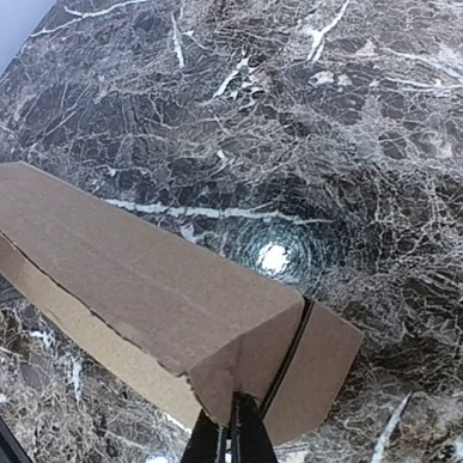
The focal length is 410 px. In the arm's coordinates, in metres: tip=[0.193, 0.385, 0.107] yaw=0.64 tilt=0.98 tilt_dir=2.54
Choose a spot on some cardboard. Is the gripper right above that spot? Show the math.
Cardboard: pixel (195, 329)
Going straight down, the gripper lands at: (324, 400)
Error right in the image ~ 0.002 m
Error up in the image ~ 0.019 m
Image right, in the arm's axes = (cos(yaw), sin(yaw)) = (cos(0.64), sin(0.64)) = (0.802, 0.597)
Image up, in the arm's axes = (-sin(yaw), cos(yaw)) = (-0.597, 0.802)
Move = error right * image right + error up * image up = 0.002 * (0.802, 0.597) + 0.019 * (-0.597, 0.802) = (-0.010, 0.016) m
Target = tip + move = (0.193, 0.385) + (-0.010, 0.016) = (0.183, 0.401) m
Distance to move = sqrt((-0.010)**2 + 0.016**2) = 0.019 m
Lined up (within 0.02 m)? 0.019 < 0.02, so yes
